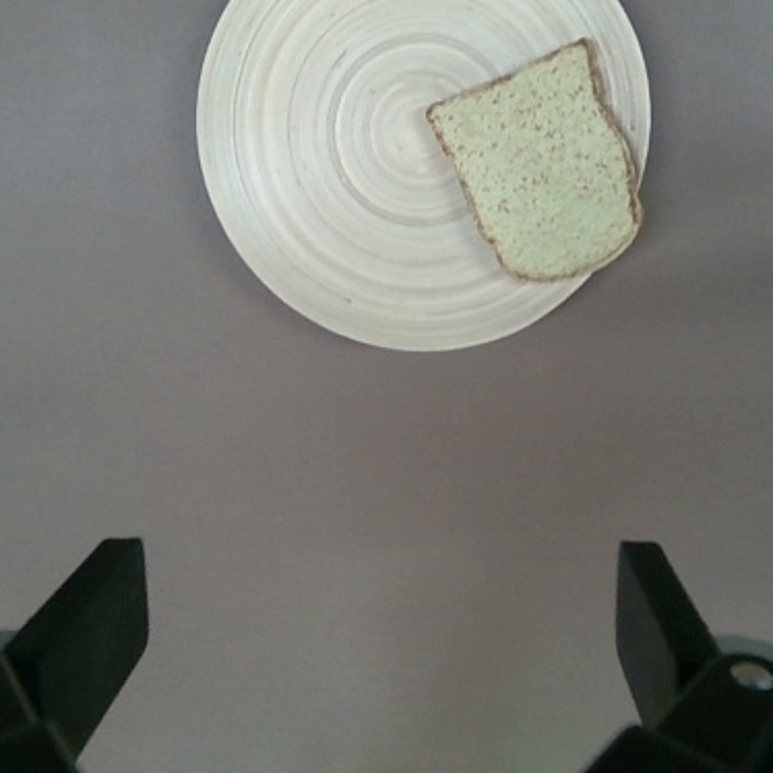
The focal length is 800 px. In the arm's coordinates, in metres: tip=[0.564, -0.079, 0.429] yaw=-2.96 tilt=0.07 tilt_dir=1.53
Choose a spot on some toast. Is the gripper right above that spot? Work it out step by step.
Toast: at (540, 162)
Where the gripper would land: (427, 279)
Gap right in the image: about 0.077 m
Gap up in the image: about 0.083 m
Image right, in the arm's axes = (cos(yaw), sin(yaw)) = (cos(-2.96), sin(-2.96)) = (-0.984, -0.181)
Image up, in the arm's axes = (-sin(yaw), cos(yaw)) = (0.181, -0.984)
Move = gap right * image right + gap up * image up = 0.077 * (-0.984, -0.181) + 0.083 * (0.181, -0.984) = (-0.061, -0.096) m
Target = tip + move = (0.564, -0.079) + (-0.061, -0.096) = (0.503, -0.175) m
Length of the move = sqrt((-0.061)^2 + (-0.096)^2) = 0.114 m
Lined up (within 0.02 m)? 0.114 >= 0.02, so no
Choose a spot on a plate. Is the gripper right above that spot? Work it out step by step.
Plate: at (333, 114)
Where the gripper would land: (427, 279)
Gap right in the image: about -0.064 m
Gap up in the image: about 0.118 m
Image right, in the arm's axes = (cos(yaw), sin(yaw)) = (cos(-2.96), sin(-2.96)) = (-0.984, -0.181)
Image up, in the arm's axes = (-sin(yaw), cos(yaw)) = (0.181, -0.984)
Move = gap right * image right + gap up * image up = -0.064 * (-0.984, -0.181) + 0.118 * (0.181, -0.984) = (0.084, -0.105) m
Target = tip + move = (0.564, -0.079) + (0.084, -0.105) = (0.648, -0.184) m
Length of the move = sqrt(0.084^2 + (-0.105)^2) = 0.134 m
Lined up (within 0.02 m)? 0.134 >= 0.02, so no
